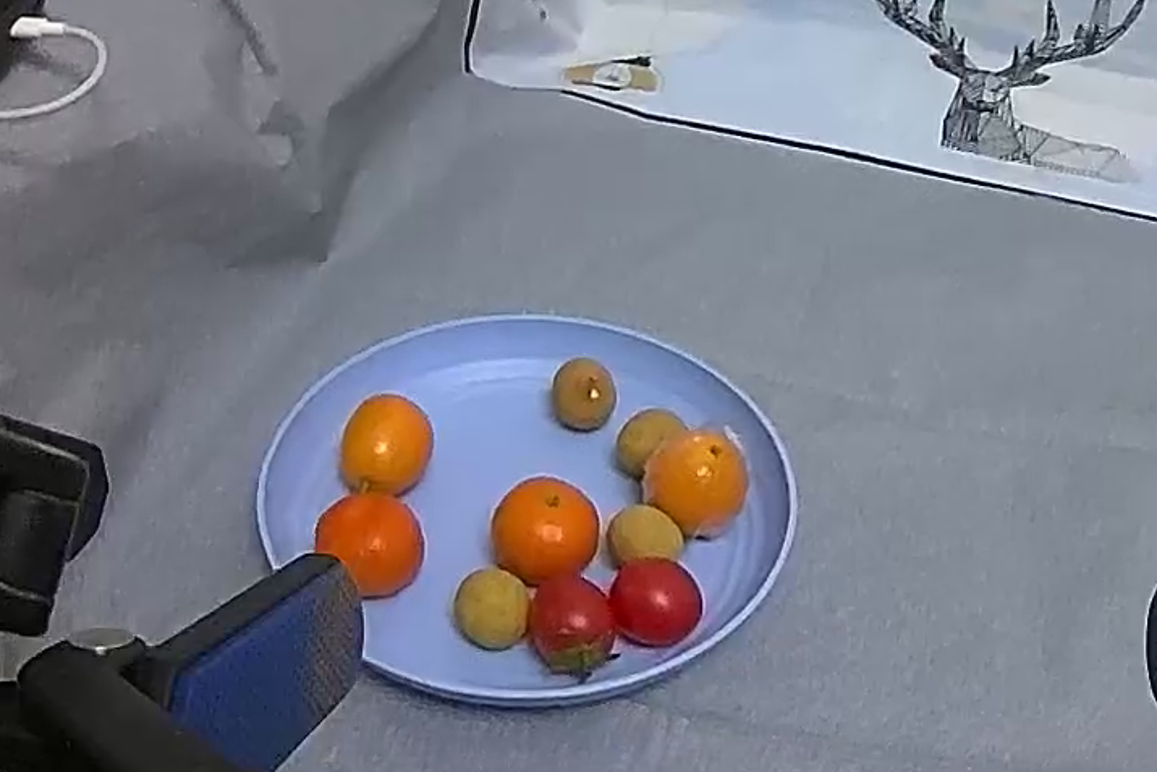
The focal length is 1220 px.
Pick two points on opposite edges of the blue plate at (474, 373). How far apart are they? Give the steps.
True span ≈ 19.3 cm
Edge pixels: (258, 511), (793, 511)
Apparent span = 793 - 258 = 535 px
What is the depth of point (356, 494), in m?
0.404
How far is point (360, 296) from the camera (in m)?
0.548
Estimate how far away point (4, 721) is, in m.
0.079
